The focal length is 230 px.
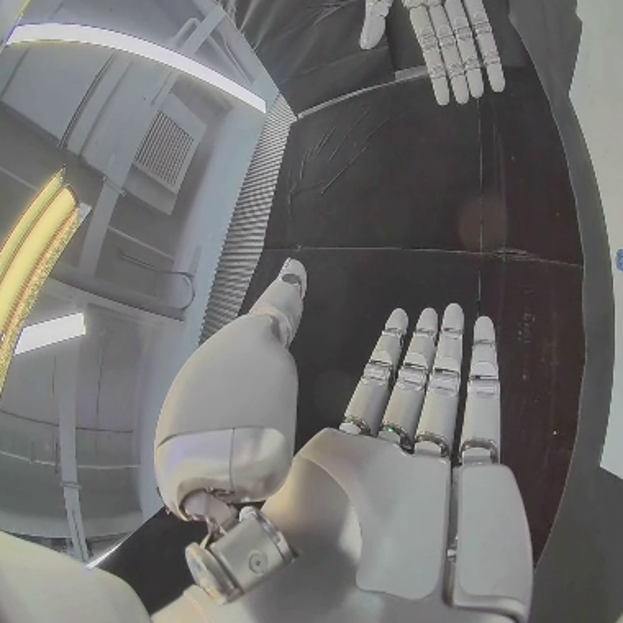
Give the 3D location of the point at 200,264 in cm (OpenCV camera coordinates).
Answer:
(-74.4, -24.5, 137.8)

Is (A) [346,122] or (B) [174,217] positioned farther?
(B) [174,217]

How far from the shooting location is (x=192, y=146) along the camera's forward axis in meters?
1.406

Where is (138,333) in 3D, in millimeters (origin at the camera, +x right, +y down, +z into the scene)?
(-1159, 122, 1240)

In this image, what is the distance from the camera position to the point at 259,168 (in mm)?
1261

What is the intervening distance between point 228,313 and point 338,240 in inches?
25.76

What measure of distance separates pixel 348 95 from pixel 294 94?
0.318m

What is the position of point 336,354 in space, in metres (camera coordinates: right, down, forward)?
(0.085, 0.118, 0.739)

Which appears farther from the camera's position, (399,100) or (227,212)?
(227,212)

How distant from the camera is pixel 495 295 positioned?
20.28 inches

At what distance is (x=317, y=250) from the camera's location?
34.34 inches

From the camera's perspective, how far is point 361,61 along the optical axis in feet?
2.601

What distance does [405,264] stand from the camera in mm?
671

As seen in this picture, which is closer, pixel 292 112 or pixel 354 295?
pixel 354 295

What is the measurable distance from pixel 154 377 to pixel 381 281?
151.2 cm

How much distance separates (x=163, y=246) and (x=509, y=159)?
6.599 ft

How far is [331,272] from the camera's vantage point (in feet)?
2.670

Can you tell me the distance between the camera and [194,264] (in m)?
1.399

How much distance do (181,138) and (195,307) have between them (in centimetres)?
102.7

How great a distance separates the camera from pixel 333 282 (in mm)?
804

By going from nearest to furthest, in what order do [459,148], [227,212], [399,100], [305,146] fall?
1. [459,148]
2. [399,100]
3. [305,146]
4. [227,212]

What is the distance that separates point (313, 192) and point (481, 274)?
2.420ft

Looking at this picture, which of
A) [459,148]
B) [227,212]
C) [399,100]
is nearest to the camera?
[459,148]
